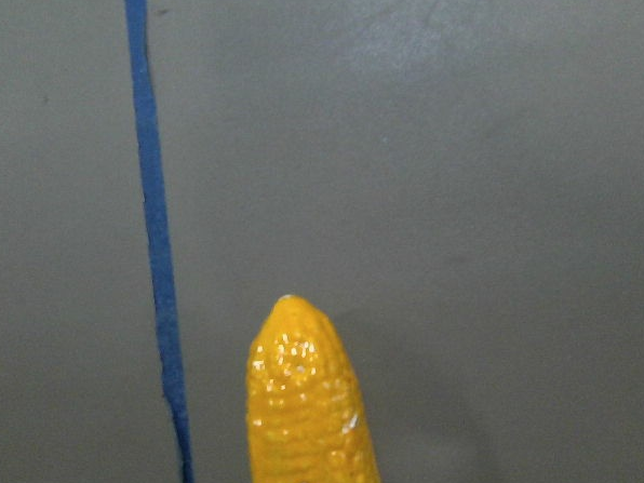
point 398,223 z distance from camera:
191mm
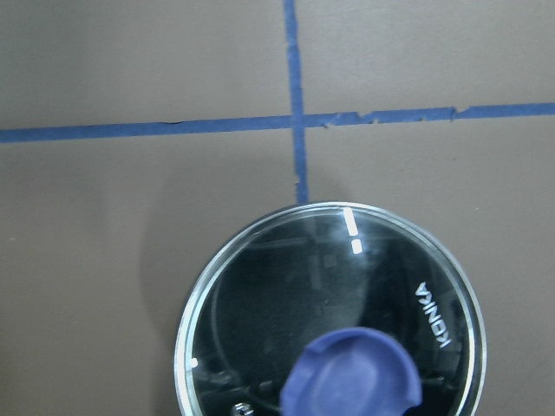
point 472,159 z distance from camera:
327mm
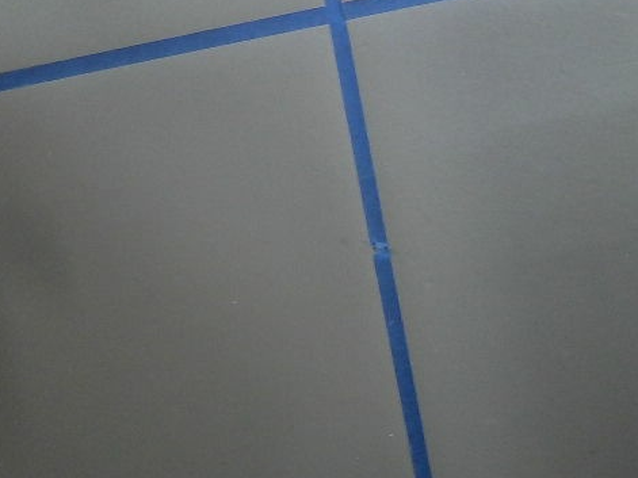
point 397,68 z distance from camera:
352mm
